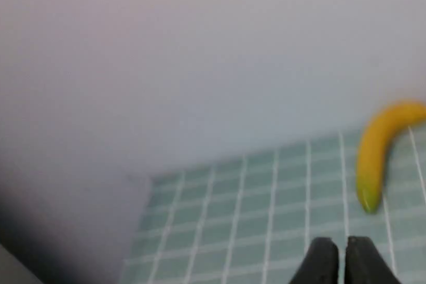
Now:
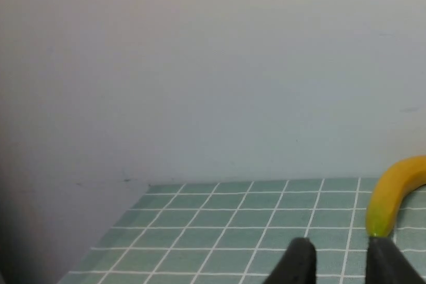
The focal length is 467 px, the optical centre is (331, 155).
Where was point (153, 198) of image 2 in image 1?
[161, 194]
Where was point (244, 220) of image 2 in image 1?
[249, 205]
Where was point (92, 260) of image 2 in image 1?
[130, 277]
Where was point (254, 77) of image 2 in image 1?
[220, 75]
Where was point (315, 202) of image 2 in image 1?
[307, 173]
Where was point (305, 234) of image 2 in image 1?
[307, 212]
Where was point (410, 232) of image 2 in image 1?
[397, 192]
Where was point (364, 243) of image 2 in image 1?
[359, 211]
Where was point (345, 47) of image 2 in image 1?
[300, 30]
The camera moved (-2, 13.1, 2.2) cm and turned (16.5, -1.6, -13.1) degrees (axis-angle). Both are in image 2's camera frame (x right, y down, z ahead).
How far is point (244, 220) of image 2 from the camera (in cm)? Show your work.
Same point in image 1: (249, 205)
Lens distortion: small
Corrected for the turn = (249, 205) rotated by (-16.5, 1.6, 13.1) degrees = (231, 327)
Parallax in y = 327 − 220 = 107 px
Pixels from centre = 327 − 155 = 172 px
Depth = (focal length × move down − pixels from centre × move ahead) ÷ parallax = (467 × 13.1 − 172 × 2.2) ÷ 107 = (6117.7 − 378.4) ÷ 107 = 5739.3 ÷ 107 = 53.6 cm
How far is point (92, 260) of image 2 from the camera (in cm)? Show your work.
Same point in image 1: (130, 277)
Lens distortion: small
Corrected for the turn = (130, 277) rotated by (-16.5, 1.6, 13.1) degrees = (83, 377)
Parallax in y = 377 − 260 = 117 px
Pixels from centre = 377 − 155 = 222 px
Depth = (focal length × move down − pixels from centre × move ahead) ÷ parallax = (467 × 13.1 − 222 × 2.2) ÷ 117 = (6117.7 − 488.4) ÷ 117 = 5629.3 ÷ 117 = 48.1 cm
